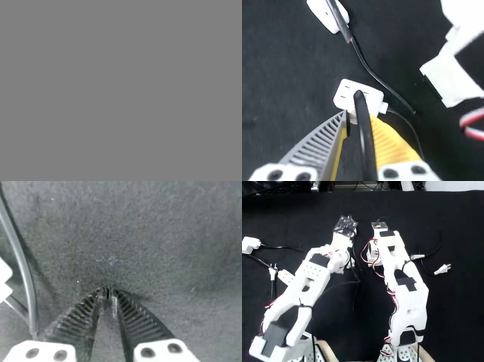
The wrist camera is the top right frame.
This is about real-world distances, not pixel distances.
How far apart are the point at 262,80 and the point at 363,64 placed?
124 mm

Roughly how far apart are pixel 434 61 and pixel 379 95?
0.216ft

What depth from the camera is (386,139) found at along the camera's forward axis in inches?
3.94

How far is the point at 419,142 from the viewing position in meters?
0.187

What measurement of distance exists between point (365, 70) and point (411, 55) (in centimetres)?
5.6

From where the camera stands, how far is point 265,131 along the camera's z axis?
0.201 m

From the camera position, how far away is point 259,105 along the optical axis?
0.207 metres

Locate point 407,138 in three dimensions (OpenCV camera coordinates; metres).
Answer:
(0.053, 0.055, 0.189)

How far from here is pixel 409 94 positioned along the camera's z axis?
0.196 metres

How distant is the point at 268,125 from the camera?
0.202 meters

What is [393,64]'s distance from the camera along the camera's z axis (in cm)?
20.2

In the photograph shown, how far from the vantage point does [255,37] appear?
0.221m

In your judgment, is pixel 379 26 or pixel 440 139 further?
pixel 379 26

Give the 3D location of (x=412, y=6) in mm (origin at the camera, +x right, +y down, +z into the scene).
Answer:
(65, -100, 211)

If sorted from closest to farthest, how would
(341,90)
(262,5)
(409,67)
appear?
1. (341,90)
2. (409,67)
3. (262,5)

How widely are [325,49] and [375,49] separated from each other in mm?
61

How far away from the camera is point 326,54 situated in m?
0.210

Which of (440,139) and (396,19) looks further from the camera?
(396,19)

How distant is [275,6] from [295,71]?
0.306ft

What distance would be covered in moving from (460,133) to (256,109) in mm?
233

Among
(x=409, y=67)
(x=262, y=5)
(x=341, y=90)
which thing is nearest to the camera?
(x=341, y=90)

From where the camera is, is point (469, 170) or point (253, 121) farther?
point (253, 121)

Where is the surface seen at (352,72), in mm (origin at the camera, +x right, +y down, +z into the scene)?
(-8, -20, 204)
